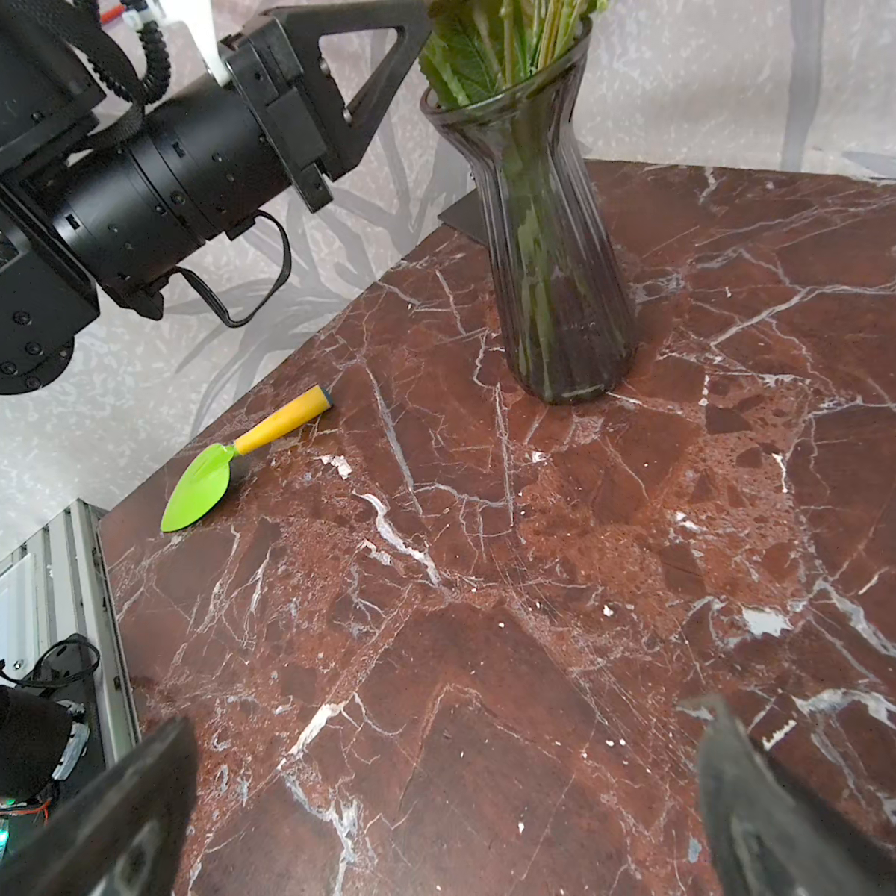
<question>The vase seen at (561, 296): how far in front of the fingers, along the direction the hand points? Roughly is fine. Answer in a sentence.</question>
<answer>Along the gripper's pointing direction, the vase seen at (561, 296) lies ahead of the fingertips by 12 inches.</answer>
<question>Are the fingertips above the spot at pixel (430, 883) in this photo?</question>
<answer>Yes.</answer>
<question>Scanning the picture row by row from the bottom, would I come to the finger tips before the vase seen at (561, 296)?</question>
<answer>Yes.</answer>
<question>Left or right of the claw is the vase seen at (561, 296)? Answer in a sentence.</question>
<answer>To center on the vase seen at (561, 296), the arm must translate right.</answer>
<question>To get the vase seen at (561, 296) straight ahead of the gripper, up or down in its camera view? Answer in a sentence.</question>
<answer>Seen from the hand camera, aiming at the vase seen at (561, 296) calls for a shift up.</answer>
